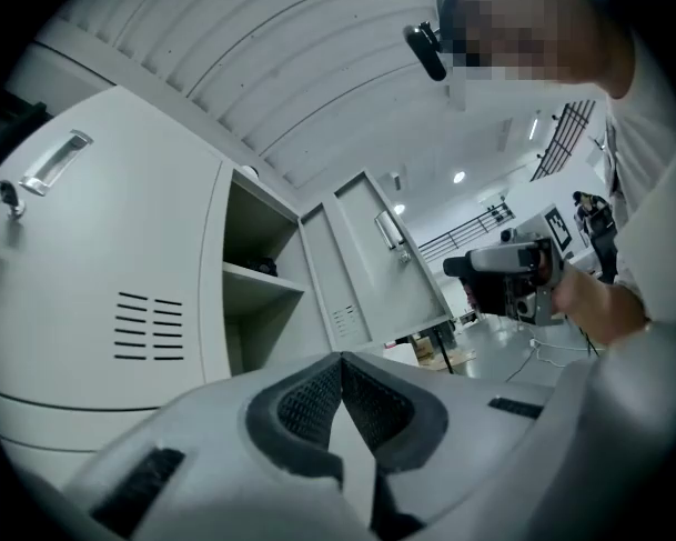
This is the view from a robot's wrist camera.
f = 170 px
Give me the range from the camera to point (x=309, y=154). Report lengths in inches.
around 50.7 in

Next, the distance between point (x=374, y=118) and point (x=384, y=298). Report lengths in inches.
around 60.9 in

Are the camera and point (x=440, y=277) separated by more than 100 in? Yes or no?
yes

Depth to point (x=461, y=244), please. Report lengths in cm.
around 524.5 cm

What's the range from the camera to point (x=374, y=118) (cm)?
around 109.3 cm

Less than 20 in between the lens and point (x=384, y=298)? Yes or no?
yes

